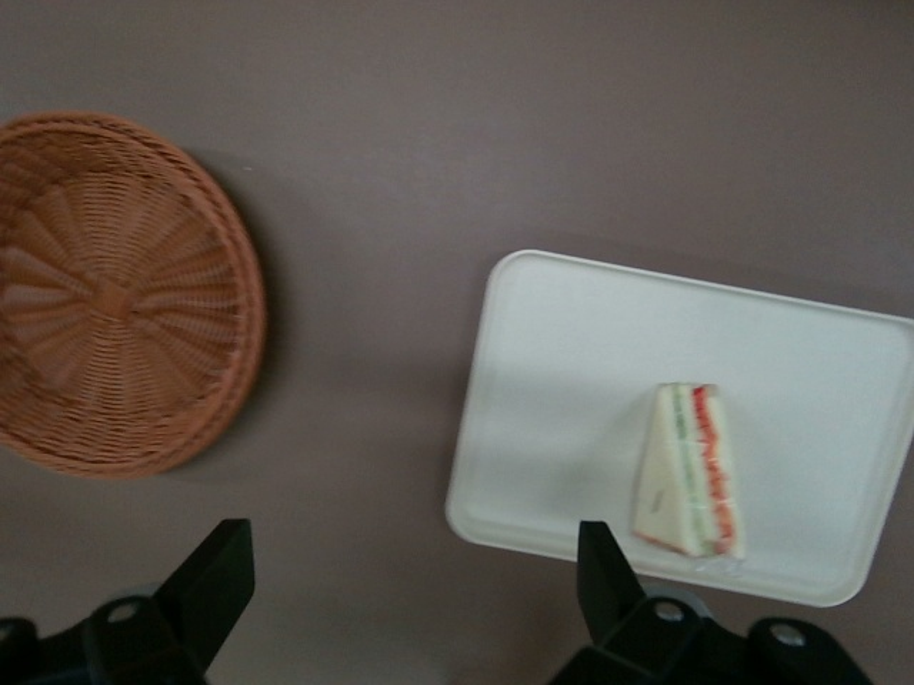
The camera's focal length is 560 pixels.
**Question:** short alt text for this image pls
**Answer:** Wrist-camera view of tabletop items

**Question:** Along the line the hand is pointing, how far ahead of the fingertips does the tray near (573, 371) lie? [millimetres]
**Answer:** 317 millimeters

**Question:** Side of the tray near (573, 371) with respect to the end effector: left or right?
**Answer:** Right

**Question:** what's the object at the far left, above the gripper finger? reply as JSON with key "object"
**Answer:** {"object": "wicker basket"}

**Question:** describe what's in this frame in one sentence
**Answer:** A wrapped sandwich wedge sits on a white rectangular tray, with a round wicker basket to the left and black gripper fingers at the bottom edge, all over a plain grey-brown surface.

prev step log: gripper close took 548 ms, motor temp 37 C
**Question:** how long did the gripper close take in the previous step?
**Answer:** 548 ms

